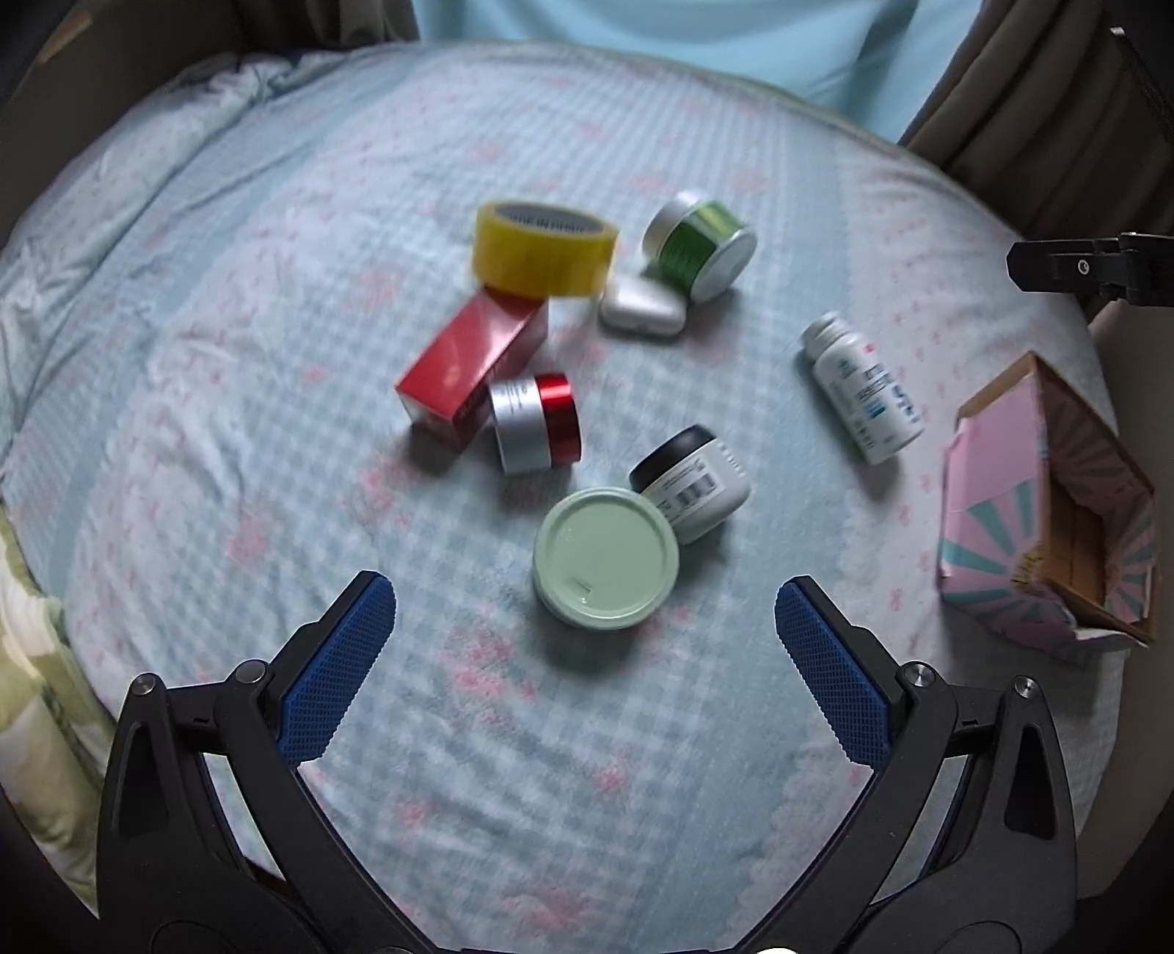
Is a right pan the correct fix for the white pill bottle near <864, 390> being off-centre? Format: JSON
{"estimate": "yes"}

Would a gripper entering from the right border of the photo reach the white pill bottle near <864, 390> sooner than one entering from the left border? Format: JSON
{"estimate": "yes"}

